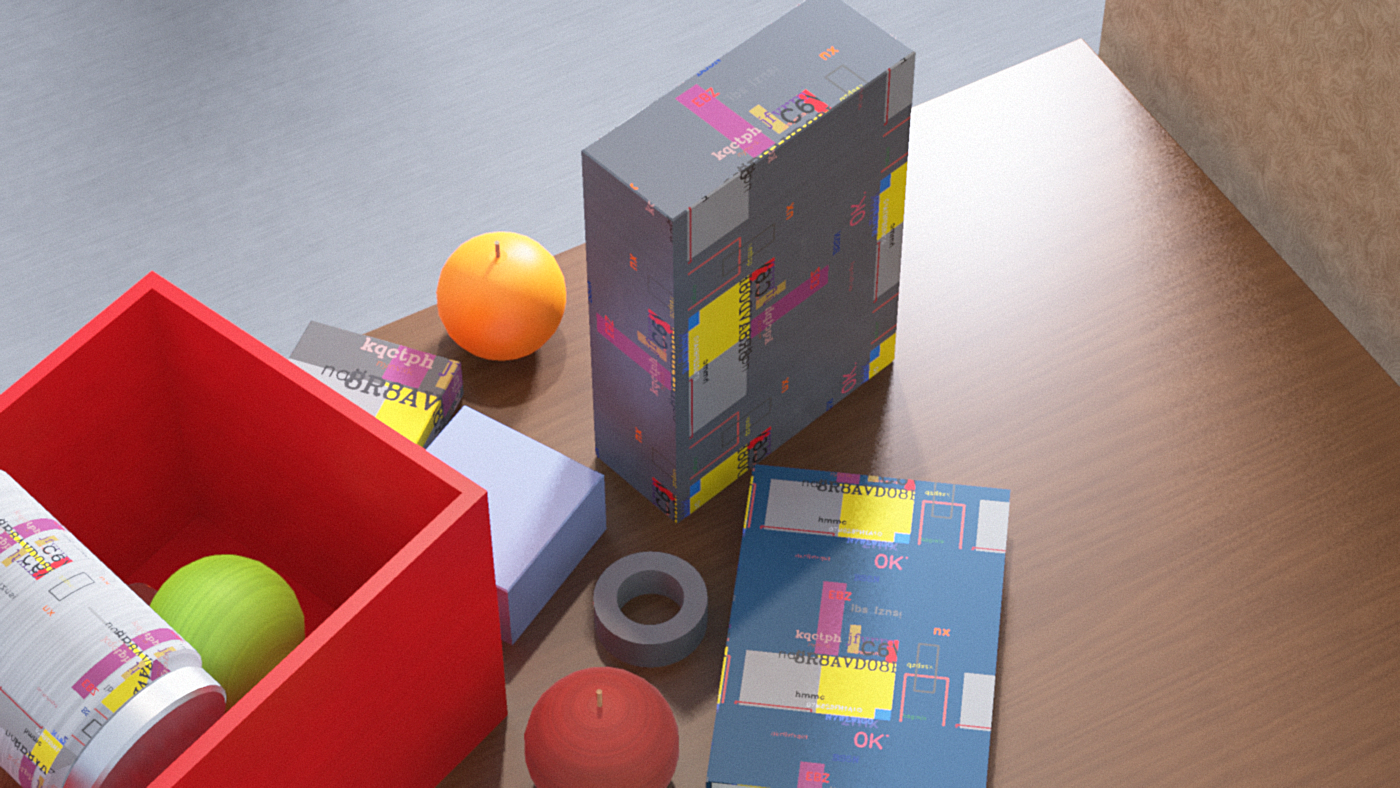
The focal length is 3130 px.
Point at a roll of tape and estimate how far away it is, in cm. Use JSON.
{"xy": [657, 637], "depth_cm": 145.7}
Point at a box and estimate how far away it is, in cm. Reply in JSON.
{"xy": [746, 251], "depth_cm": 141.6}
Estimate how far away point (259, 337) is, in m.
2.60
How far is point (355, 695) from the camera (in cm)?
131.8
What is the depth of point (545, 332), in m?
1.56
